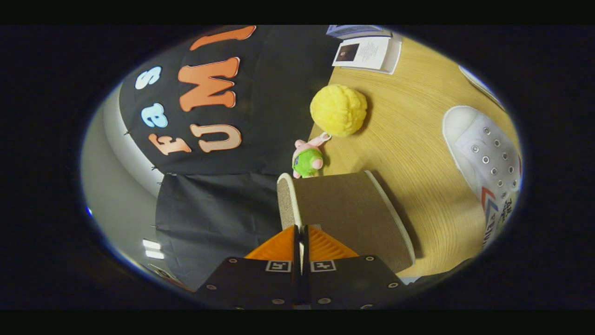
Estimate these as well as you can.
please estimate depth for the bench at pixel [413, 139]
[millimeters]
189 mm
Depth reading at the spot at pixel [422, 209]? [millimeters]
167 mm
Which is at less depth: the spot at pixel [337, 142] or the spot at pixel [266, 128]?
the spot at pixel [337, 142]
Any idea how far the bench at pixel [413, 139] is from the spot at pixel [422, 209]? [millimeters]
124 mm
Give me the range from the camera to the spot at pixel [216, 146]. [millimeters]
798 mm
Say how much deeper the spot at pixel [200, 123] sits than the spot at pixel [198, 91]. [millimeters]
156 mm
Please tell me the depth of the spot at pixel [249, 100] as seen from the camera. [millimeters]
590 mm
